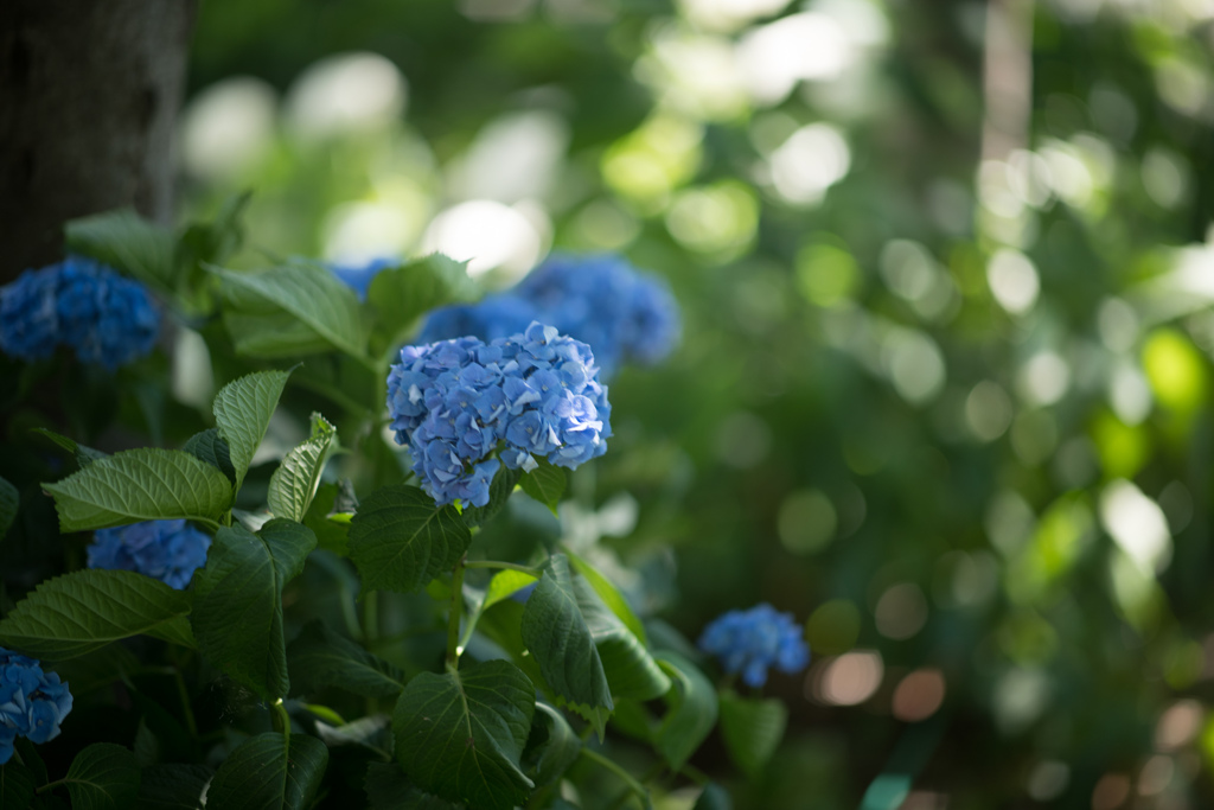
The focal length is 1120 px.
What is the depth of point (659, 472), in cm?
117.4
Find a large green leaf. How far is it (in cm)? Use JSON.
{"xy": [140, 491], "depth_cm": 67.7}
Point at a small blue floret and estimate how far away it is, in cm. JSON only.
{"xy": [756, 643], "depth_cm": 96.0}
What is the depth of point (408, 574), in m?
0.688
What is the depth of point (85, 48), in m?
1.000
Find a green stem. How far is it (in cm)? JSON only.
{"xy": [455, 614], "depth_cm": 73.5}
